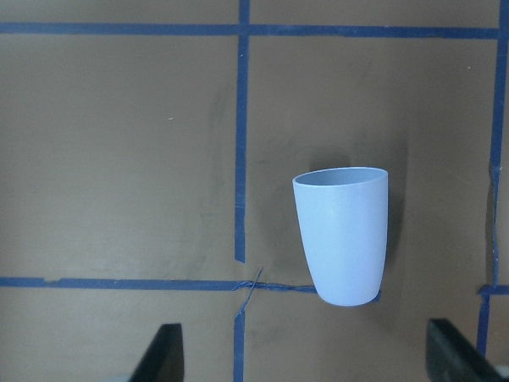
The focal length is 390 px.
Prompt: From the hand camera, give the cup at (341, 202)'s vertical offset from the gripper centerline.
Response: Up 3.3 cm

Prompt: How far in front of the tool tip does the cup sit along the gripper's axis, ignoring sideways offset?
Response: 14.1 cm

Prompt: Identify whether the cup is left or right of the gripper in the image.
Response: Right

